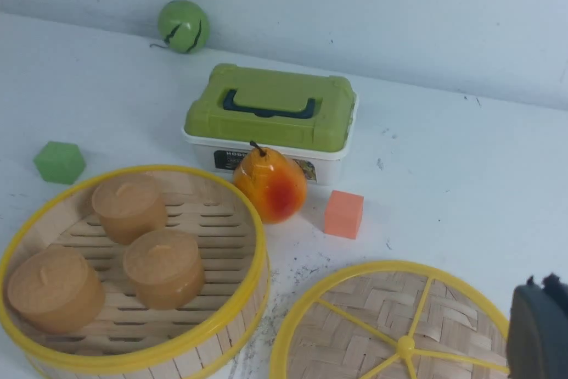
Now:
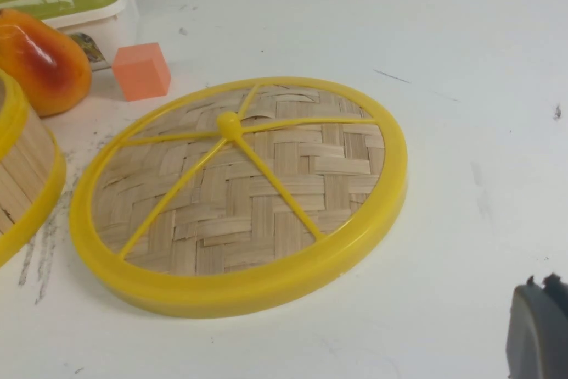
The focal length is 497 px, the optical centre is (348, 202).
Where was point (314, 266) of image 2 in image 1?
out of view
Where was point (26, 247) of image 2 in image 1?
[232, 362]
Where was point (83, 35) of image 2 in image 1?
[309, 162]
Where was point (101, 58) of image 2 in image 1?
[314, 179]
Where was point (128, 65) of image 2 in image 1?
[337, 215]
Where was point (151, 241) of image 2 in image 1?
out of view
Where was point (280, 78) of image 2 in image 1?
[450, 278]
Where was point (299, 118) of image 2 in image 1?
[458, 349]
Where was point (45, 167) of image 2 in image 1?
[261, 299]
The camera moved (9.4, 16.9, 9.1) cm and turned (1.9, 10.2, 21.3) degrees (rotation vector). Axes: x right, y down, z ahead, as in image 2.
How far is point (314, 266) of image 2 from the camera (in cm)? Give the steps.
Match in image 1: out of view, so can't triangulate
Depth ≈ 26.3 cm
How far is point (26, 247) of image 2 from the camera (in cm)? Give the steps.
Match in image 1: (232, 362)
Lens distortion: small
Corrected for the turn = (232, 362) rotated by (-1.9, -10.2, -21.3) degrees = (209, 438)
Shift in y = 438 - 247 = 191 px
Pixels from centre = 438 - 202 = 236 px
Depth = (focal length * move down - pixels from centre * move ahead) / shift = (497 * 16.9 - 236 * 9.1) / 191 = (8399.3 - 2147.6) / 191 = 6251.7 / 191 = 32.7 cm
